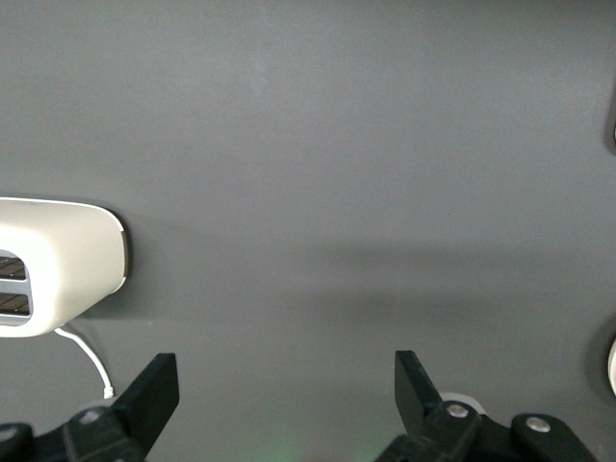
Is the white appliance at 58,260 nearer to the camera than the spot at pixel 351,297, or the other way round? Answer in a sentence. Of the white appliance at 58,260 and the spot at pixel 351,297, the one nearer the lens is the white appliance at 58,260.
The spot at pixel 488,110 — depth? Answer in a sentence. From where the picture was taken, the spot at pixel 488,110 is about 50cm away.
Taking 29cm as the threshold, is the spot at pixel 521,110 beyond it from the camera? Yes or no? yes
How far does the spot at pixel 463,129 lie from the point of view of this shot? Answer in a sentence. The camera's distance to the spot at pixel 463,129 comes out to 50cm.
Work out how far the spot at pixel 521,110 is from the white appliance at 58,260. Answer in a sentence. The spot at pixel 521,110 and the white appliance at 58,260 are 60cm apart.
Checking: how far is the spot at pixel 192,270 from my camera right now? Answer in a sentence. Along the camera's viewing axis, the spot at pixel 192,270 is 56cm out.
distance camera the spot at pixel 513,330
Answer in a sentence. The spot at pixel 513,330 is at a depth of 57cm.
